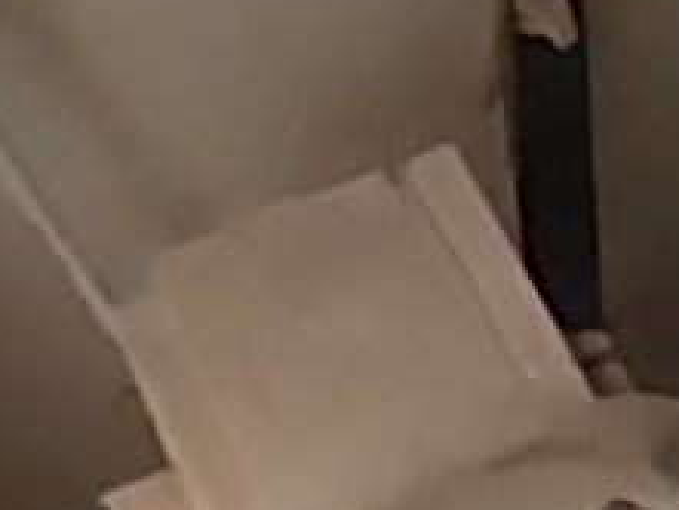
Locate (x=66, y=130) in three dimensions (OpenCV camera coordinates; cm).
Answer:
(-21.8, -10.0, 175.7)

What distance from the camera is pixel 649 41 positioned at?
1.968 m

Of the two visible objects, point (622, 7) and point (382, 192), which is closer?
point (382, 192)

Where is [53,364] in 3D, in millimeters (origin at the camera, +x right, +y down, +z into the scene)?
(-268, 103, 2060)

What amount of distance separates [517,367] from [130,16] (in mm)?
461

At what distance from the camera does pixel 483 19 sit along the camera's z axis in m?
1.802

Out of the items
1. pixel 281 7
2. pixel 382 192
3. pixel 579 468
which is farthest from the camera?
pixel 281 7

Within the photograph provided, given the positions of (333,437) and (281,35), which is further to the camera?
(281,35)

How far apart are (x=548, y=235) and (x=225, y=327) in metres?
0.688

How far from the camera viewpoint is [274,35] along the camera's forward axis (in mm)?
1766

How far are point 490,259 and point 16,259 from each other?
0.615 metres

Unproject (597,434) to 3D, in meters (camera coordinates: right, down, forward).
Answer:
(0.163, 0.114, 1.360)

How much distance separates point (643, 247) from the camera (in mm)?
2175

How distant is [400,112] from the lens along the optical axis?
1855mm

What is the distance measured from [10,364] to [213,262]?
0.656 meters

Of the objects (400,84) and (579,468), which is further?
(400,84)

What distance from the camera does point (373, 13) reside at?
69.79 inches

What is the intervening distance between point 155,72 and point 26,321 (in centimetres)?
36.9

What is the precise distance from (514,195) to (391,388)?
21.90 inches

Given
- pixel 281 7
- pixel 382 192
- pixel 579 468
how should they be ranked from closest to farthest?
1. pixel 579 468
2. pixel 382 192
3. pixel 281 7

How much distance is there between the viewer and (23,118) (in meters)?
1.740

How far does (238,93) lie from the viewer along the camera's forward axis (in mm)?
1795

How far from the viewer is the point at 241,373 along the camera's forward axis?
1427 millimetres
